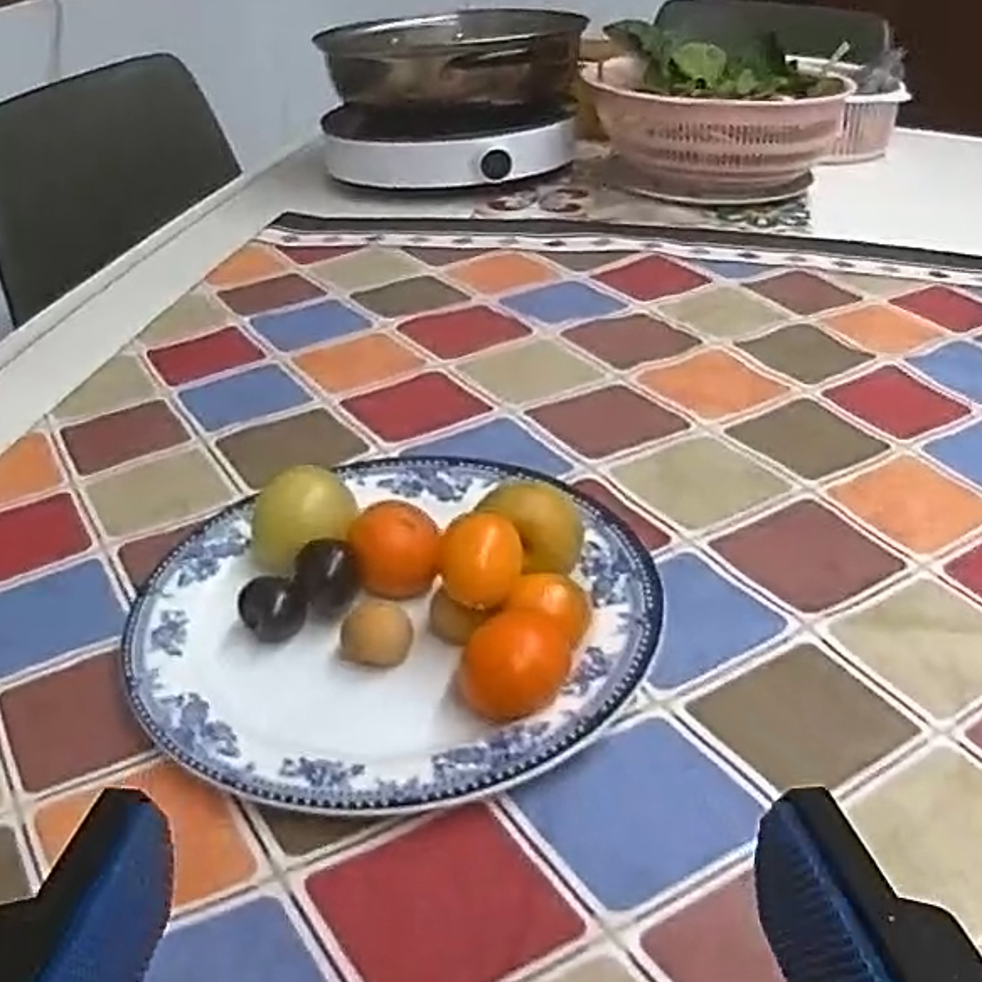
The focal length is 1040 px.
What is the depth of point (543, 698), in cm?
36.1
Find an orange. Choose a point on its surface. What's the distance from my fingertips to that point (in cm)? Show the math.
Where the fingertips would meet: pixel (472, 809), depth ~ 12.9 cm
Orange: pixel (517, 657), depth ~ 35.9 cm
Forward = object depth - fingertip depth = 35.9 - 12.9 = 23.0 cm
Right of the fingertips ~ 1.8 cm
Down from the fingertips ~ 1.0 cm
Total distance = sqrt(forward**2 + right**2 + down**2) = sqrt(23.0**2 + 1.8**2 + 1.0**2) = 23.1 cm
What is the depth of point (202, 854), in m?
0.333
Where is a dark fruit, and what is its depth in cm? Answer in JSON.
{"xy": [275, 605], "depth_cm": 41.1}
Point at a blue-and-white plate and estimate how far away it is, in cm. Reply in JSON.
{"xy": [293, 726], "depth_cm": 37.6}
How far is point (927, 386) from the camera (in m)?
0.576
